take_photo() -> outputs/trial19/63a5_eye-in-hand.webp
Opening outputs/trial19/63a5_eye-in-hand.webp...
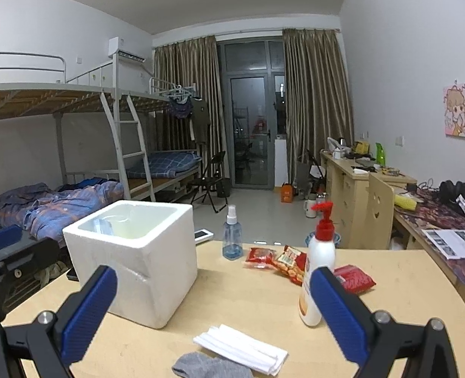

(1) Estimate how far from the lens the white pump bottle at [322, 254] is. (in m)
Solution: About 0.29 meters.
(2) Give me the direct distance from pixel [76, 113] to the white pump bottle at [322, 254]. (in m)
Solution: ~3.00 meters
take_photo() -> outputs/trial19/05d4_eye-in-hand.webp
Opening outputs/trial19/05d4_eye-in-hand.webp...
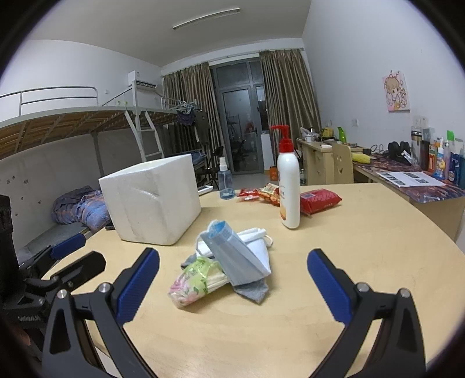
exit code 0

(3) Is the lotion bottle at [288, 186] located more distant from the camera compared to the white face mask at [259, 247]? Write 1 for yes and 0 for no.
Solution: 1
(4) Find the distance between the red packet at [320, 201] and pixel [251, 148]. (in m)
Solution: Roughly 3.59 meters.
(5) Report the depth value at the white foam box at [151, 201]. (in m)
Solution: It's about 0.30 meters away.
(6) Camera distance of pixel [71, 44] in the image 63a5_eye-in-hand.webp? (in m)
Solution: About 1.95 meters.
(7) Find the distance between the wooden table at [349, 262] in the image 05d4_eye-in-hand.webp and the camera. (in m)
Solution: Looks like 0.22 meters.
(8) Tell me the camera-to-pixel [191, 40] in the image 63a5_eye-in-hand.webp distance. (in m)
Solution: I'd say 3.42 meters.
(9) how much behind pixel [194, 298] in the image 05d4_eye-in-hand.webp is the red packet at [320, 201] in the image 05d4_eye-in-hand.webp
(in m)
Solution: About 0.19 meters further away.
